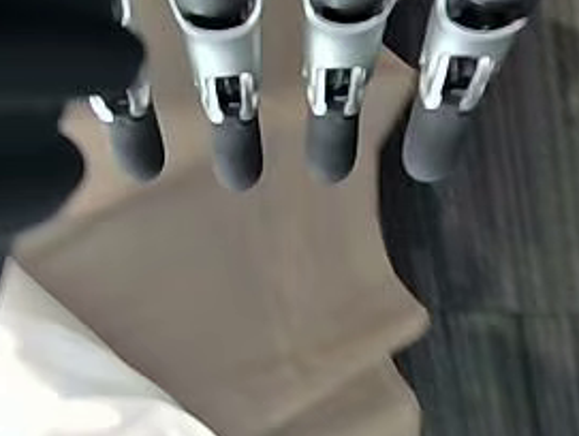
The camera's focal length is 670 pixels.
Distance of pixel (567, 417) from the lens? 77.0cm
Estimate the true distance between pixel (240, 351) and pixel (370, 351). 10.6cm
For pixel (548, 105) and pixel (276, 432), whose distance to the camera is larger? Pixel (548, 105)
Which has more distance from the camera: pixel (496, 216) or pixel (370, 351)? Pixel (496, 216)
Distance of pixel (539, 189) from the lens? 71.4cm
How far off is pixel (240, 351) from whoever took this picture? 45.9cm
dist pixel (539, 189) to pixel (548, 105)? 8.3cm
